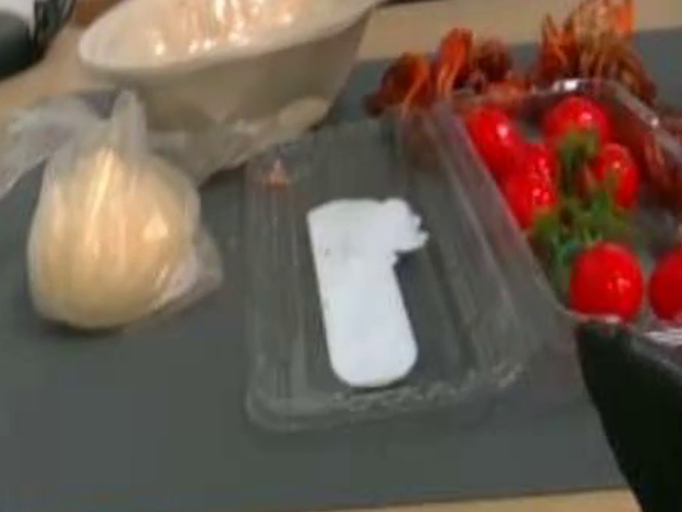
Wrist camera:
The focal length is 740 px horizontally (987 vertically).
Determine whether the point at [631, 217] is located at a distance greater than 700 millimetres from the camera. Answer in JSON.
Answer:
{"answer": false}
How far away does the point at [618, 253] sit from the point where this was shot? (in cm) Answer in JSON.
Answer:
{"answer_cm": 30.8}
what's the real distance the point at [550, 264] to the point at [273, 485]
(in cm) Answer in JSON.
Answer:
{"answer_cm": 15.3}
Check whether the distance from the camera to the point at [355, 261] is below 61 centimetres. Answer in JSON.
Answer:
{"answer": true}
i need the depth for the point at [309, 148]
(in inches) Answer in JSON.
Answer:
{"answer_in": 17.3}
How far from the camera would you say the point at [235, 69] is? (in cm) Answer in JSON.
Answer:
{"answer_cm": 39.7}
